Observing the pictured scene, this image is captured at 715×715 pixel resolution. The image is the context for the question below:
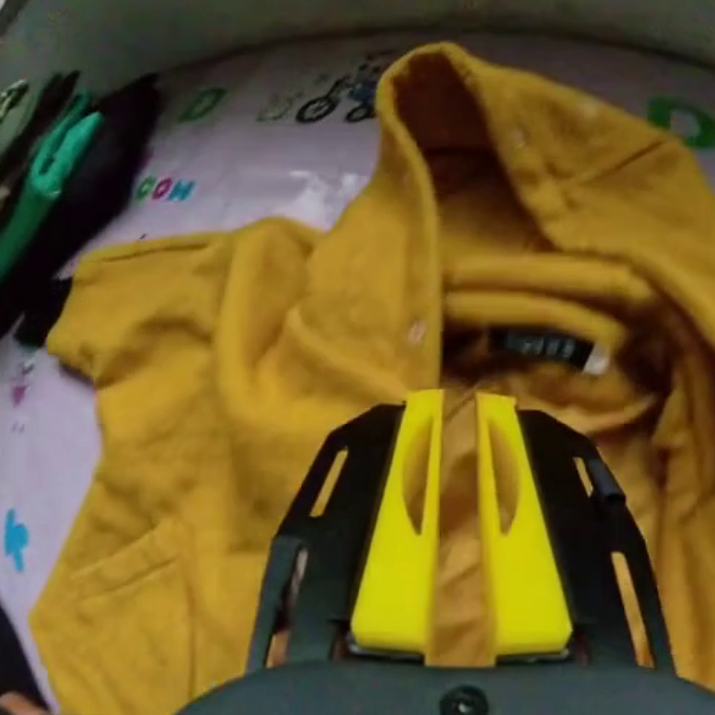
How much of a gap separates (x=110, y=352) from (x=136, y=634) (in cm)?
23.4

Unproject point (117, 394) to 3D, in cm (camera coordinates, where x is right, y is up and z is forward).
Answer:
(-21.3, -2.7, 33.4)

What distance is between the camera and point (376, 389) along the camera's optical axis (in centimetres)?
22.0

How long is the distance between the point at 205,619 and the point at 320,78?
55.9cm

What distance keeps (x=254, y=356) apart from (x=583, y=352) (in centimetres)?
18.8

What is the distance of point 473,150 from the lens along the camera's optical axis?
0.964 feet

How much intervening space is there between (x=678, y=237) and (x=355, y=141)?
0.986ft

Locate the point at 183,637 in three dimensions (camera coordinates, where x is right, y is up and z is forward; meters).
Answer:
(-0.140, -0.195, 0.247)

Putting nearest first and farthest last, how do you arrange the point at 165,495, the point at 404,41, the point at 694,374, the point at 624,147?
the point at 694,374, the point at 624,147, the point at 165,495, the point at 404,41

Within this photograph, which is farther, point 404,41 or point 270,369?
point 404,41

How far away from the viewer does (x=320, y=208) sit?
352 mm

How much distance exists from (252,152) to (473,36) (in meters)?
0.291

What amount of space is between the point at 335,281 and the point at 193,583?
229mm

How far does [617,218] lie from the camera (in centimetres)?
21.9

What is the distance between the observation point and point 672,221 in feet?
0.665

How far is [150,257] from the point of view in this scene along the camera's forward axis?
1.370 feet

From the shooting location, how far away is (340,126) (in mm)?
392

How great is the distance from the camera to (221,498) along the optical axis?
0.277m

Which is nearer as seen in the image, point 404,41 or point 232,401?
point 232,401

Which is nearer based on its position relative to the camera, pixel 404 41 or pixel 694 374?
pixel 694 374

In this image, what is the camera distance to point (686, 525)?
0.513 ft

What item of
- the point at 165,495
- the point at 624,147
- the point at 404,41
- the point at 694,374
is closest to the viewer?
the point at 694,374

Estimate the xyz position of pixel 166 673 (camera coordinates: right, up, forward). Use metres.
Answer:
(-0.162, -0.227, 0.239)
